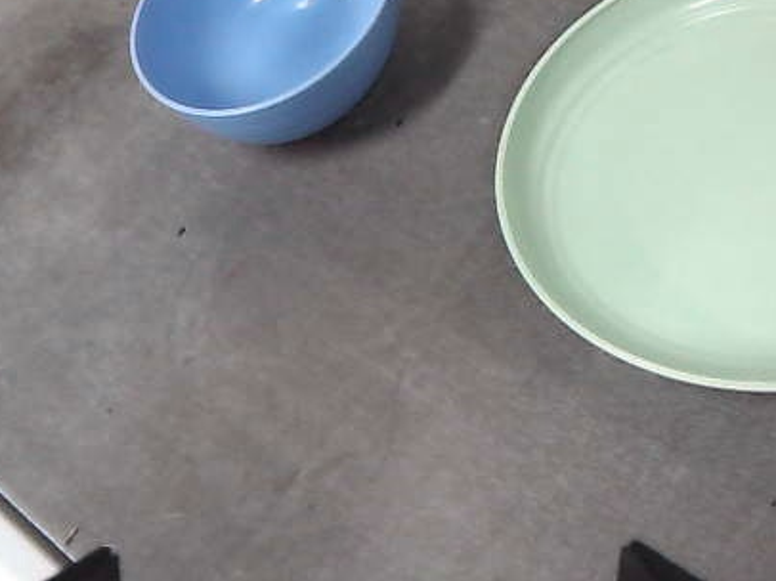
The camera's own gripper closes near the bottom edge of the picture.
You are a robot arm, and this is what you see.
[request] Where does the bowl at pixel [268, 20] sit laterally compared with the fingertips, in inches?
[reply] It's 2.1 inches left.
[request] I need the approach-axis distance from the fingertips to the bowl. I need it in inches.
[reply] Estimated 15.7 inches.
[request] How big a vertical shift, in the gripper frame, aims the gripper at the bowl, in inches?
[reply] 3.1 inches up.
